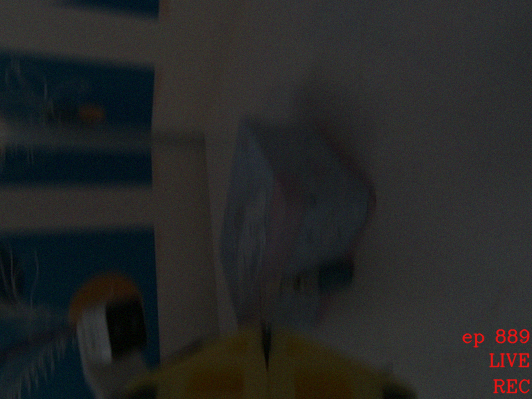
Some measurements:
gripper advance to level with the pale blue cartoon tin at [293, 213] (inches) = 5.5
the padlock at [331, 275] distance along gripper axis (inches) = 6.3
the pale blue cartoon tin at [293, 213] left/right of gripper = right
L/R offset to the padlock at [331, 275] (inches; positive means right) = 1.9
